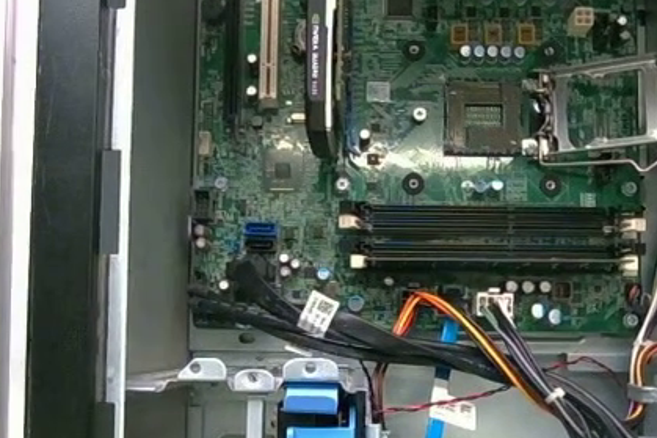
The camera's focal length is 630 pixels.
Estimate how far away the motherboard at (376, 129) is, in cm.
34.5
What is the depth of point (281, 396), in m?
0.20
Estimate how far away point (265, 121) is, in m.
0.34
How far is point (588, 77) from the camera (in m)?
0.34
